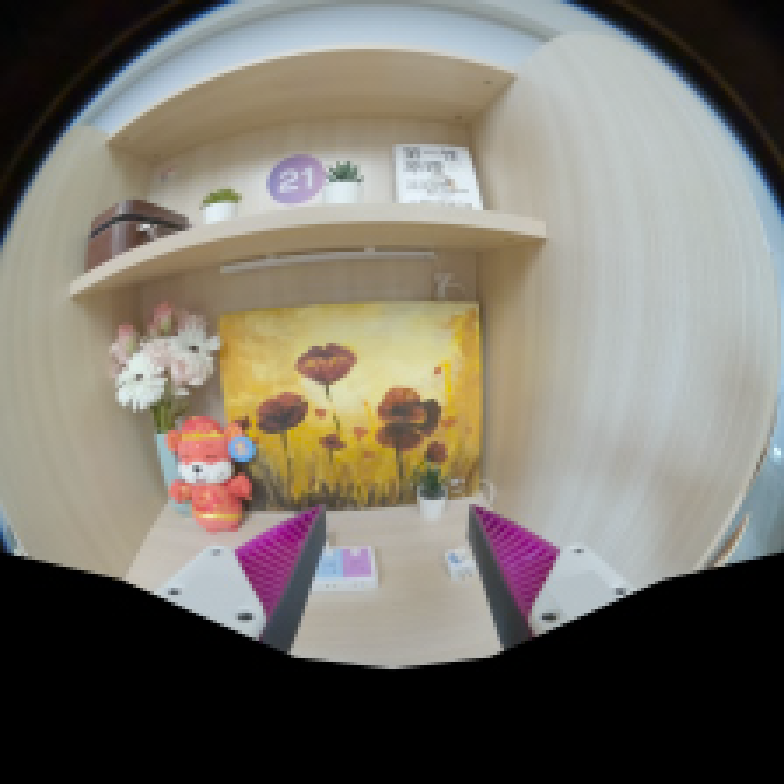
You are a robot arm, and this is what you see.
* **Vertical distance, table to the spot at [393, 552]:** 0.000 m
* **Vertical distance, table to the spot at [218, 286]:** 0.463 m
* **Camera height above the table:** 0.420 m
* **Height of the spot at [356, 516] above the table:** 0.000 m
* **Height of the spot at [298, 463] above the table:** 0.115 m
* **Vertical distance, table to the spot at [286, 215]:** 0.517 m
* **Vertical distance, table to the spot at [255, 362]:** 0.308 m
